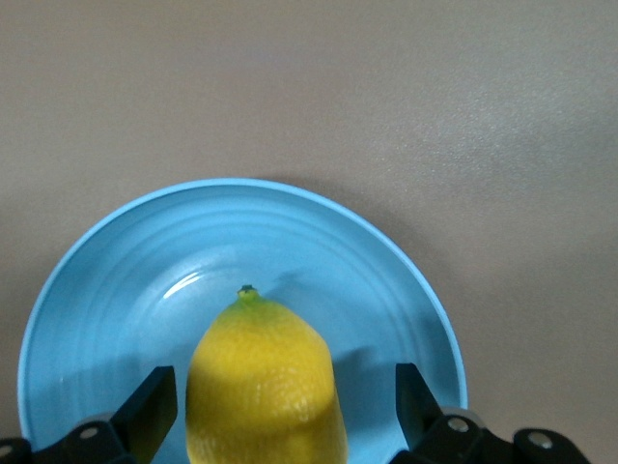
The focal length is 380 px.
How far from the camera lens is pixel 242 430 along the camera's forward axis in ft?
0.398

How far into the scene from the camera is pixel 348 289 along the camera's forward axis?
16.9cm

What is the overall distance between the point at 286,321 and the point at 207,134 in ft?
0.322

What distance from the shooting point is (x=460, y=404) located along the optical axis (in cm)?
15.2

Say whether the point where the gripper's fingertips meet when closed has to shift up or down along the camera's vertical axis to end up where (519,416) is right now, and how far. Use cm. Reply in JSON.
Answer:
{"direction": "down", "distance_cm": 2.8}

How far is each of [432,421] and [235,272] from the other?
0.340 feet

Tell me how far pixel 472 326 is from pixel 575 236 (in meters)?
0.062

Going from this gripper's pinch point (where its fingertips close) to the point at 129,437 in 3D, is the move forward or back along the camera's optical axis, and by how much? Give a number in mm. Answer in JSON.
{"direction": "back", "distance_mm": 51}

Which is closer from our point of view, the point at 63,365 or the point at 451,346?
the point at 451,346

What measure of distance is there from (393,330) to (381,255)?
3.6 centimetres

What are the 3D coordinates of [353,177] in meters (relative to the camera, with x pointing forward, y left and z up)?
(0.177, -0.020, 0.026)

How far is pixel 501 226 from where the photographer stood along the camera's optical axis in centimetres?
17.3

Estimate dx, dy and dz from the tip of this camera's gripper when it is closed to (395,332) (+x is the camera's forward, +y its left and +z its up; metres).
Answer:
(0.003, -0.048, 0.016)

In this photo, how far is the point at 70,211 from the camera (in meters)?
0.188

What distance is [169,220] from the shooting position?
167 mm

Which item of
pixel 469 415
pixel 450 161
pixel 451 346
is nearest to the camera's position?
pixel 469 415

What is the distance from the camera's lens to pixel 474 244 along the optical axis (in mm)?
175

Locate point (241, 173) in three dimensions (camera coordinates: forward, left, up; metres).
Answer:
(0.180, 0.033, 0.029)

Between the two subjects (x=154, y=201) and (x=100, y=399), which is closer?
(x=154, y=201)

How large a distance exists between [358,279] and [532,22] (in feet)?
0.455

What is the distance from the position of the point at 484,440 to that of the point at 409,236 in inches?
3.71

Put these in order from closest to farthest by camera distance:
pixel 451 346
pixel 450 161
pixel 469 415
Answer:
pixel 469 415 → pixel 451 346 → pixel 450 161

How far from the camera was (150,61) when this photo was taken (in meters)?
0.180

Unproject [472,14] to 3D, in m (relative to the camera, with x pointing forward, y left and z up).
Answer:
(0.167, -0.073, 0.099)

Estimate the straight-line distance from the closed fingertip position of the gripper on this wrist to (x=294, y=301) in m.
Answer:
0.030

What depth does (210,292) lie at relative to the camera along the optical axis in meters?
0.178

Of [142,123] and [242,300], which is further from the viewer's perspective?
[142,123]
